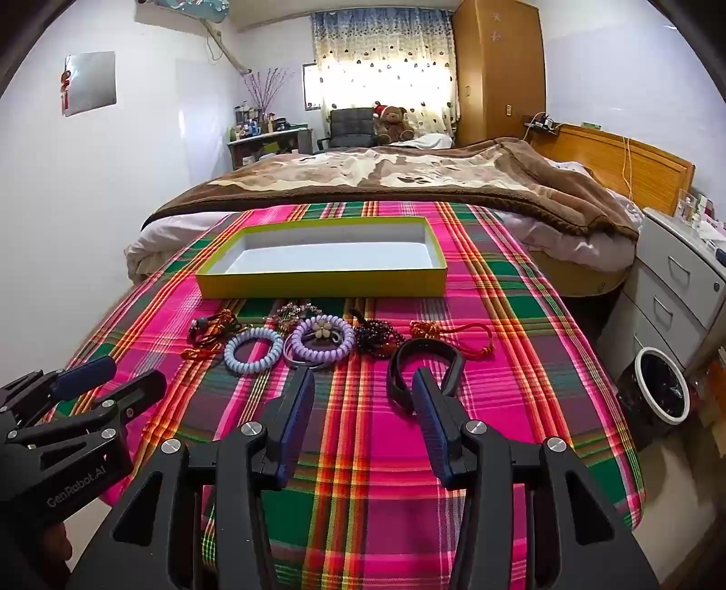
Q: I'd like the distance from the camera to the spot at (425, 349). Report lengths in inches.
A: 9
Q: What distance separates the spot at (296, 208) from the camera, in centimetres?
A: 55
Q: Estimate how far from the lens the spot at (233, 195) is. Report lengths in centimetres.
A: 73
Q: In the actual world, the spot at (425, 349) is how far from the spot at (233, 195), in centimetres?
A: 77
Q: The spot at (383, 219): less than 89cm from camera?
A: yes
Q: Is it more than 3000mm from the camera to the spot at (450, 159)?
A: no
